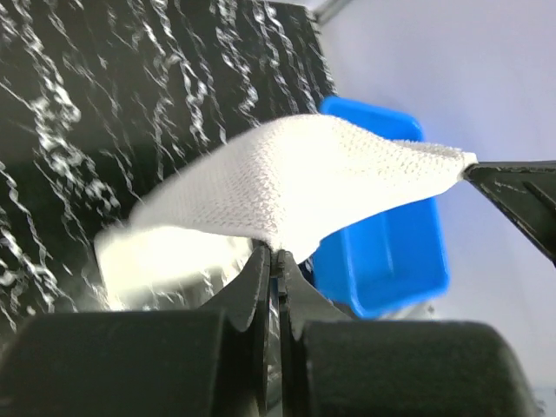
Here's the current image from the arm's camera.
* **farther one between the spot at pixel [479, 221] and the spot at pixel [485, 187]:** The spot at pixel [479, 221]
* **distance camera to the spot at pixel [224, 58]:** 63.7 cm
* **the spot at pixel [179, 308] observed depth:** 50.6 cm
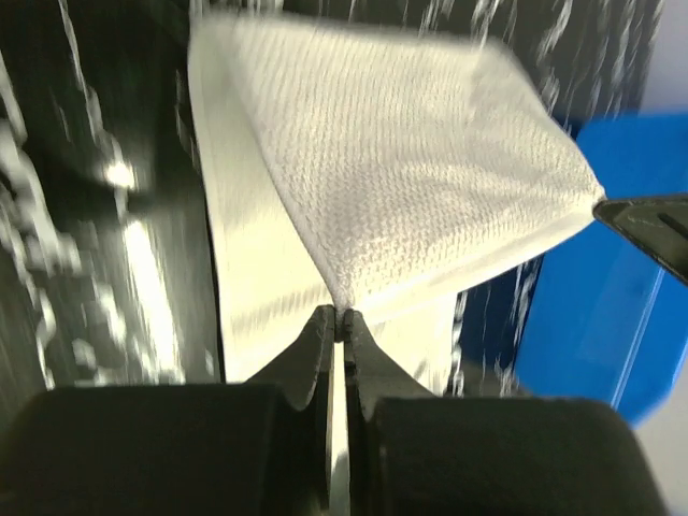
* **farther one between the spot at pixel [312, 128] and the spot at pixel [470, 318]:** The spot at pixel [470, 318]
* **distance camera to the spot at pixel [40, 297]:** 19.2 cm
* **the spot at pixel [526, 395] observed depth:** 59.2 cm
